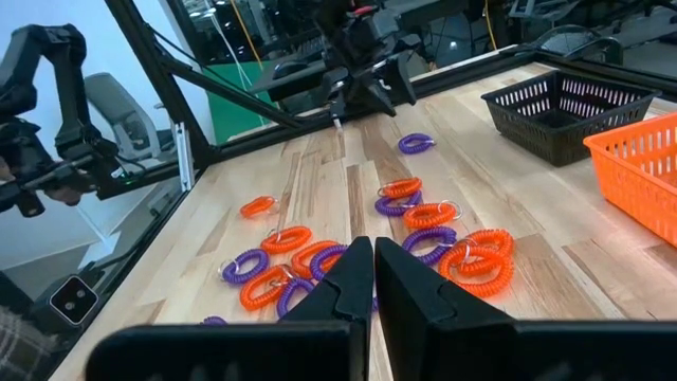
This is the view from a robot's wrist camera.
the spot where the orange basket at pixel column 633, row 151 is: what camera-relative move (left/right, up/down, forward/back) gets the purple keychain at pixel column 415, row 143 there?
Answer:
Right 5.5 inches, down 1.6 inches, back 9.2 inches.
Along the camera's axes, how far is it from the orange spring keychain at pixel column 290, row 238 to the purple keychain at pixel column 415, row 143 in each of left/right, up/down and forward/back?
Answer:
Right 6.9 inches, up 5.1 inches, forward 4.6 inches.
